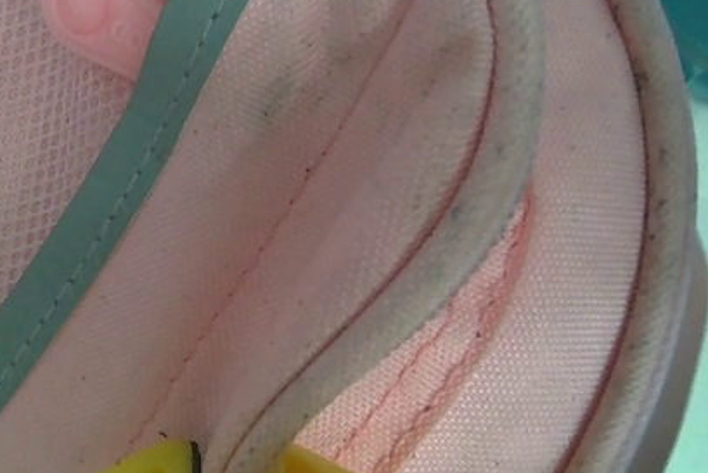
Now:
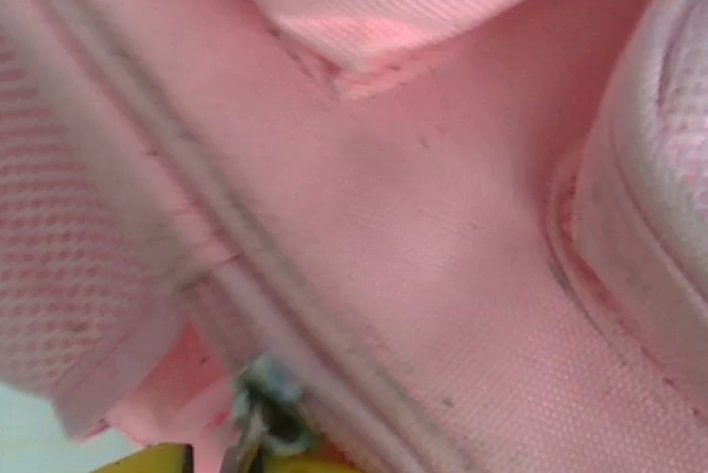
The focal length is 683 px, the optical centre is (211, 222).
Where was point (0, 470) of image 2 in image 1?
out of view
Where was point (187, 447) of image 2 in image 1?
on the gripper
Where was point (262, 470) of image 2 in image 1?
on the gripper
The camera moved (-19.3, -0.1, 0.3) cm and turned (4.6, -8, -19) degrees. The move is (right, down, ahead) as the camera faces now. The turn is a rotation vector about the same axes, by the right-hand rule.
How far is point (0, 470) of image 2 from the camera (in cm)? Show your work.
In image 1: out of view, so can't triangulate
Depth ≈ 17.6 cm
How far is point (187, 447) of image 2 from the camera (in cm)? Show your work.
In image 1: it moves with the camera, so can't triangulate
Depth ≈ 8.9 cm
